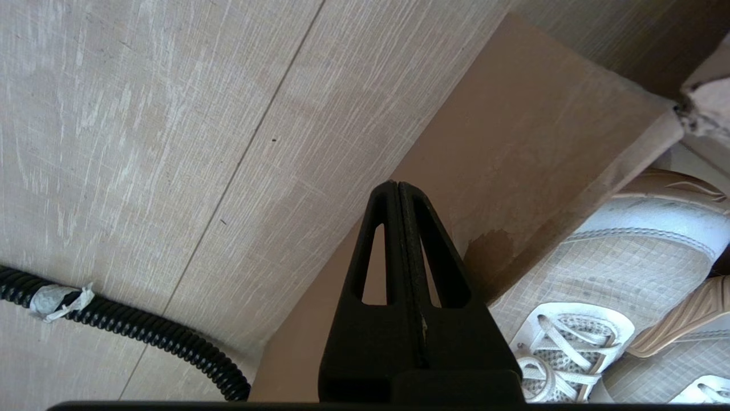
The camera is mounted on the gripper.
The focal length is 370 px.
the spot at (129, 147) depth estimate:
25 centimeters.
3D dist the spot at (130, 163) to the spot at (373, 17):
19 centimeters.
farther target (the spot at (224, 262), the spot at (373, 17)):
The spot at (224, 262).
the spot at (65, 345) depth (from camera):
38 centimeters.
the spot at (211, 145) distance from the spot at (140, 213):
9 centimeters.
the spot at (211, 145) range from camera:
24 centimeters.
